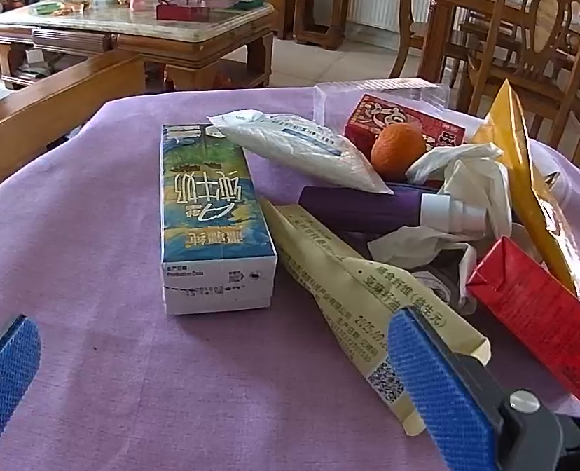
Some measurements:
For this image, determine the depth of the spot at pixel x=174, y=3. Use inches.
64.3
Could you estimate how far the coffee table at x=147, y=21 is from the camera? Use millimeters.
1637
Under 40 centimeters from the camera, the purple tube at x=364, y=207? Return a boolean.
true
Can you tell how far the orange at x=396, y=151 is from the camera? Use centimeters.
24.9
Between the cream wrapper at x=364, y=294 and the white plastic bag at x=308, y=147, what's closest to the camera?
cream wrapper
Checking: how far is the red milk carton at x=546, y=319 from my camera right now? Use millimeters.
177
